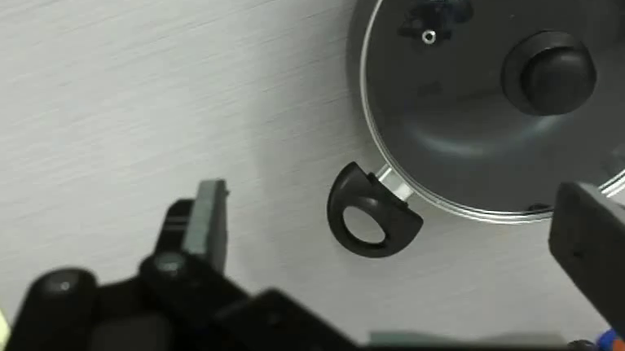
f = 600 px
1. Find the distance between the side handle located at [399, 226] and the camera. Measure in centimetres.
Roughly 49.2 centimetres
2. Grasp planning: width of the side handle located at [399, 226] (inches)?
Roughly 3.3 inches
